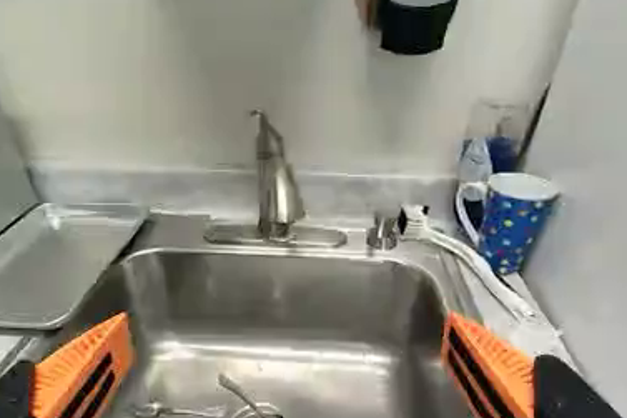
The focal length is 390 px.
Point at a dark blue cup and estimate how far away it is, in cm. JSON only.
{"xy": [521, 199], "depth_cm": 52.2}
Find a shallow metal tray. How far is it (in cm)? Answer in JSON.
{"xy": [32, 275], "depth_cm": 61.7}
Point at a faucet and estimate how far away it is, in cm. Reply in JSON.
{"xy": [276, 184], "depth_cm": 44.6}
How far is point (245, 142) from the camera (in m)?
0.711
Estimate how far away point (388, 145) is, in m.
0.687
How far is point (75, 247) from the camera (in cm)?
67.4
